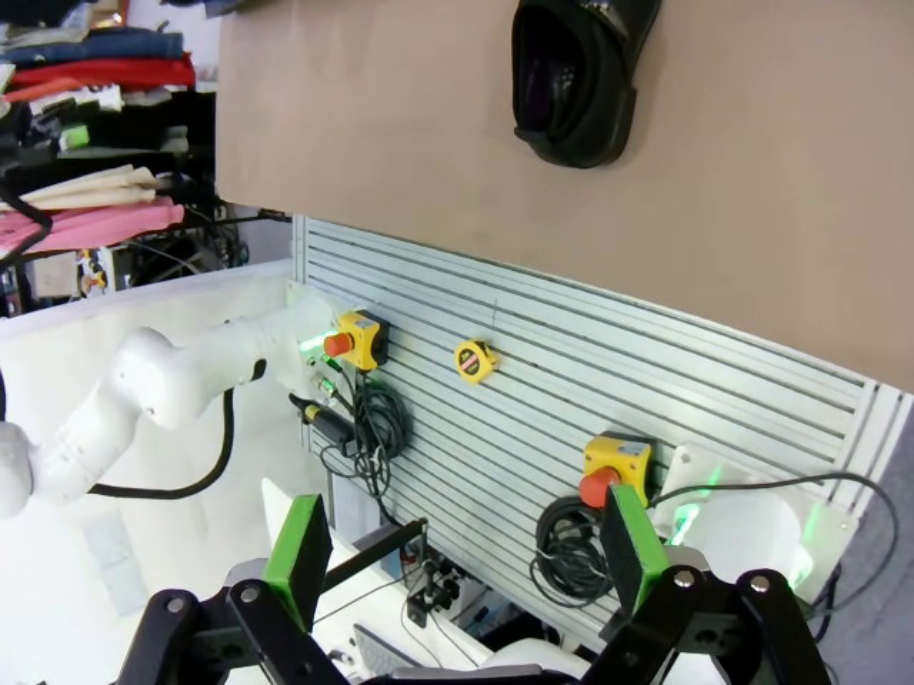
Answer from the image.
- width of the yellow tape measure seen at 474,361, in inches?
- 2.4 in
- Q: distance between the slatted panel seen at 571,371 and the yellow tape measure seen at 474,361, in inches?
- 5.8 in
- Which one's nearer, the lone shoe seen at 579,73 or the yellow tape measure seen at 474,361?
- The lone shoe
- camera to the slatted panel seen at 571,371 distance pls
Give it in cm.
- 65.5 cm
